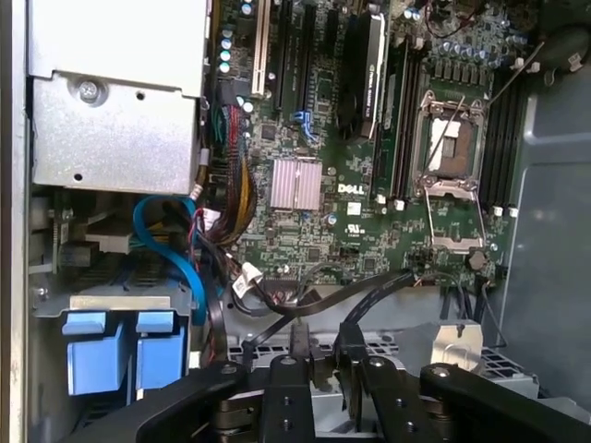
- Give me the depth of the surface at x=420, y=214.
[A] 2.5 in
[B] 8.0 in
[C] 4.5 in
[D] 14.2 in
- [D]
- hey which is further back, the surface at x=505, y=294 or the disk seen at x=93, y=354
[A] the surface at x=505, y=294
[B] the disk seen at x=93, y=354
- [A]
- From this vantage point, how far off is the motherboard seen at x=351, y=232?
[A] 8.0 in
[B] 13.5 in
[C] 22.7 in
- [B]
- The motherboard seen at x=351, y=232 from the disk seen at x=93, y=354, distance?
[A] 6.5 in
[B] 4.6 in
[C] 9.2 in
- [C]
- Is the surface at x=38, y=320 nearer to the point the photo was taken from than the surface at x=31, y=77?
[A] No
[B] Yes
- [A]
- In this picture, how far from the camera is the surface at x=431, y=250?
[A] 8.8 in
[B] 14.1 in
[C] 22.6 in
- [B]
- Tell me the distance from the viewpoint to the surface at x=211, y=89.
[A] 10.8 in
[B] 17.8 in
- [A]
